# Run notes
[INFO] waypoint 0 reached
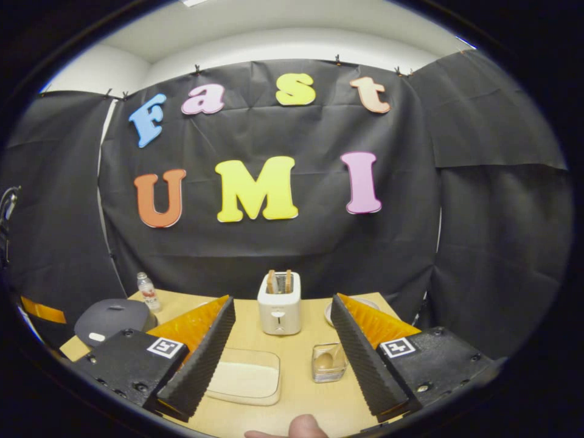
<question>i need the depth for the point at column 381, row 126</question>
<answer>79.8 centimetres</answer>
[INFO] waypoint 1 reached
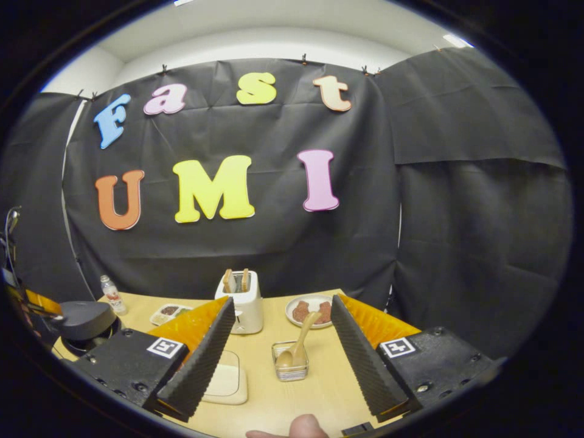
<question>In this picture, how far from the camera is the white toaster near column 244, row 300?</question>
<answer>47.3 centimetres</answer>
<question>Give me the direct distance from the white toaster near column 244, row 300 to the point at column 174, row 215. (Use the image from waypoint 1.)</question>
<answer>54.0 centimetres</answer>
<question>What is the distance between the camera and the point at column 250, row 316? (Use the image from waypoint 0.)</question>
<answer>60.4 centimetres</answer>
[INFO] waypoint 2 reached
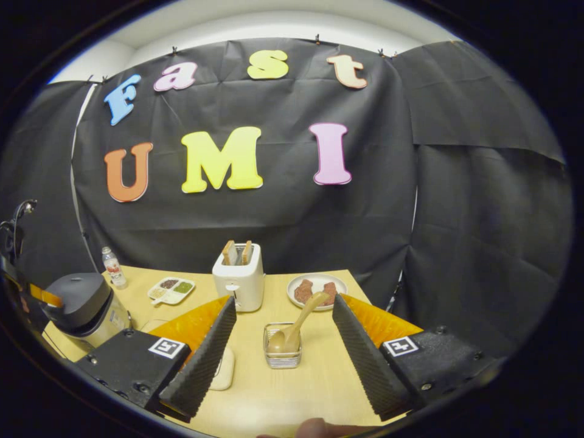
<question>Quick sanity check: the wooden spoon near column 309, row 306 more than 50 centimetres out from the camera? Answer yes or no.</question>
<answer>no</answer>
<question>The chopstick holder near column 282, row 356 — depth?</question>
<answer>27.9 centimetres</answer>
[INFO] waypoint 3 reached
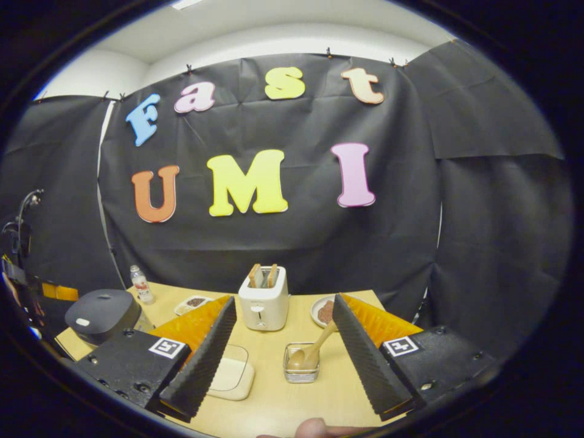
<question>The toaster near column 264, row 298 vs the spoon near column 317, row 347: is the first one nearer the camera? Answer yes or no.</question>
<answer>no</answer>
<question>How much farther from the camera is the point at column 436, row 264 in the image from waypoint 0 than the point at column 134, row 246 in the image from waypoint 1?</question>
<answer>11.8 centimetres</answer>
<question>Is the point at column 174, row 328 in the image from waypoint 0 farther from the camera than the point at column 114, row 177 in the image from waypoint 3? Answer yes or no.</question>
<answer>no</answer>
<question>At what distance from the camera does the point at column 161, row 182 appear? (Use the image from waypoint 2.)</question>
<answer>70.5 centimetres</answer>
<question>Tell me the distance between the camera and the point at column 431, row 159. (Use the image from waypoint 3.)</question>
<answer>73.5 centimetres</answer>
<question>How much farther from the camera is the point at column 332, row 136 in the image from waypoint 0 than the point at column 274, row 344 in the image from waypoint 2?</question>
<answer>51.1 centimetres</answer>
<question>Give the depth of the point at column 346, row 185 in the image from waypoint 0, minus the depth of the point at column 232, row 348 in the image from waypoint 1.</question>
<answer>39.9 centimetres</answer>
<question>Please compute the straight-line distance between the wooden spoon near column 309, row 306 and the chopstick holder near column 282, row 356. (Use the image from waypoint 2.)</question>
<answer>12.8 centimetres</answer>
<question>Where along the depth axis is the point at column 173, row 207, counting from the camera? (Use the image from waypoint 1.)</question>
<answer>73.8 centimetres</answer>
